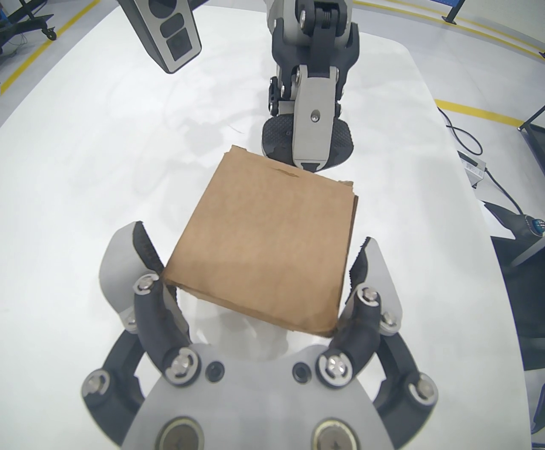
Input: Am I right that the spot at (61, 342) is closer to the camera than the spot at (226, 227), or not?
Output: No.
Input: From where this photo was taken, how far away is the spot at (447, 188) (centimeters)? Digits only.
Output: 23.4
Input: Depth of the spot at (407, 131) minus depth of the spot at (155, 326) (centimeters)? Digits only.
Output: 20.3
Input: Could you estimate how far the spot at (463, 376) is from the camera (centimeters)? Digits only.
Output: 14.9
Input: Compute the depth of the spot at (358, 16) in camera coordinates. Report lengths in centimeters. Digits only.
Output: 181.3
